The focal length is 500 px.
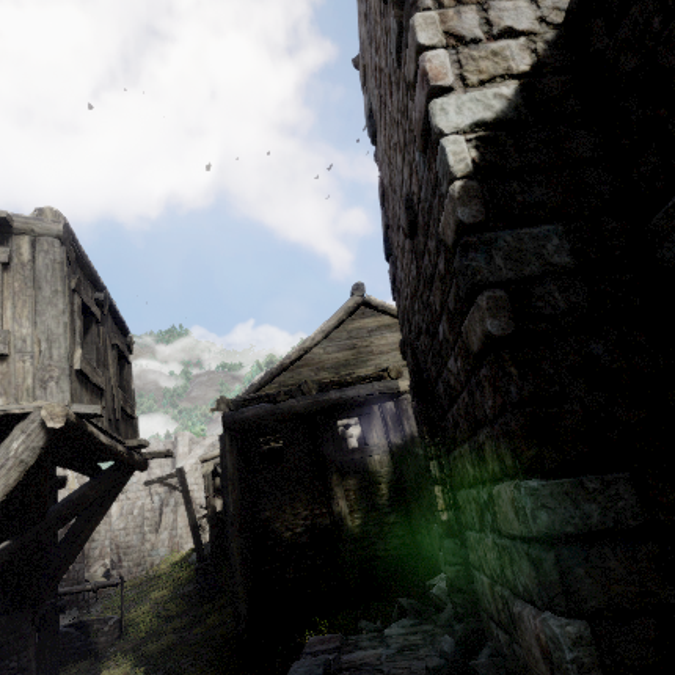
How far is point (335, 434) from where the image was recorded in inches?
570

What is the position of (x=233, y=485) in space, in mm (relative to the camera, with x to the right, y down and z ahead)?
(-2447, 3511, 11595)

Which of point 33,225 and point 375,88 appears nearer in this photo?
point 33,225

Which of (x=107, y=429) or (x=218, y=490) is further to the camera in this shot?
(x=218, y=490)

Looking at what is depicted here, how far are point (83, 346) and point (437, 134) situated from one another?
6635mm

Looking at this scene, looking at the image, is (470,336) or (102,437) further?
(102,437)

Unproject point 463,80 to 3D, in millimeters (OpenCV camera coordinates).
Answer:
(979, -1975, 4015)

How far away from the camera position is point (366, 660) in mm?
6231

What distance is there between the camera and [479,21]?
4195mm

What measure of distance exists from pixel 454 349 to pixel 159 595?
20338 mm

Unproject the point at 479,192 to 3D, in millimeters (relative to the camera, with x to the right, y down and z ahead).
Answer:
(1008, -1019, 3640)

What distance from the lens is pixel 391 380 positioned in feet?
42.9

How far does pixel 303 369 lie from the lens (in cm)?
1523

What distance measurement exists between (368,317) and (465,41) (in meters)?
11.8

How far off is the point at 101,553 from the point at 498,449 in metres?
34.8

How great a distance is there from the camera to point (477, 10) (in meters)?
4.23

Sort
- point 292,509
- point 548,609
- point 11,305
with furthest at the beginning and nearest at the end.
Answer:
1. point 292,509
2. point 11,305
3. point 548,609

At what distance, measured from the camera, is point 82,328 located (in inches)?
293

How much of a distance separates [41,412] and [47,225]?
2713mm

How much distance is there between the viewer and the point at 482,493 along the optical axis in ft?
14.3

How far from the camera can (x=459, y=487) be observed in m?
5.55

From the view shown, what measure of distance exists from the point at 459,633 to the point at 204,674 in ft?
24.1

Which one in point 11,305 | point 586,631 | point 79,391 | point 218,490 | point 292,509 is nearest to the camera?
point 586,631
